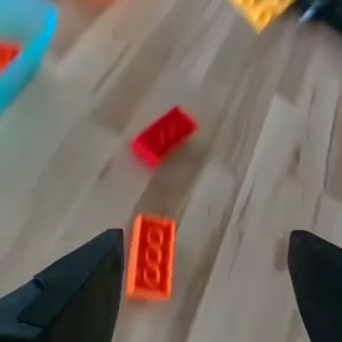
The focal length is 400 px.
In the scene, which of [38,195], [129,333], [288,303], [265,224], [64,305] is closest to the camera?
[64,305]

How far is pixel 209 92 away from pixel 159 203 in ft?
0.525

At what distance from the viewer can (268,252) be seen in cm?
39.2

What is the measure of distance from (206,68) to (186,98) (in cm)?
6.0

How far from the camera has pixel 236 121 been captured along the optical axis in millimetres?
458

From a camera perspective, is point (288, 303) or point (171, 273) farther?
point (288, 303)

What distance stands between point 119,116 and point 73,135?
0.178ft

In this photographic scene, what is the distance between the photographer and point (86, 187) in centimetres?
35.4

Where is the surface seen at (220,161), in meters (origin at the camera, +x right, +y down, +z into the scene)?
(0.053, -0.009, 0.423)

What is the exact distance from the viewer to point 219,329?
1.110ft

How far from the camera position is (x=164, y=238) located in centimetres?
34.3

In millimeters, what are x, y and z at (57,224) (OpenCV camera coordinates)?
(-94, 45, 330)

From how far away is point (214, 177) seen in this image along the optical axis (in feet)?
1.347

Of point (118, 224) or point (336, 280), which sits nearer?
point (336, 280)

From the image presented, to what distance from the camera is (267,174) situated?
1.438 feet

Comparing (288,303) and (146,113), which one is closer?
(288,303)

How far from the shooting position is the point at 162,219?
36.7 centimetres

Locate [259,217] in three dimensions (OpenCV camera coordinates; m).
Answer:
(0.090, 0.048, 0.407)

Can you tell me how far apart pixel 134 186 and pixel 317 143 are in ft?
0.816

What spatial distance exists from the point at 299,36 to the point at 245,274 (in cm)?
38.1

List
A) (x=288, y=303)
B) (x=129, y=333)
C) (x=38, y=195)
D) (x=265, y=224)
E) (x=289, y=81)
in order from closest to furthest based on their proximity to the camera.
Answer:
(x=129, y=333) < (x=38, y=195) < (x=288, y=303) < (x=265, y=224) < (x=289, y=81)

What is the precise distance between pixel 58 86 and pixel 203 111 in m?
0.157

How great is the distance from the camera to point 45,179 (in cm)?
34.4
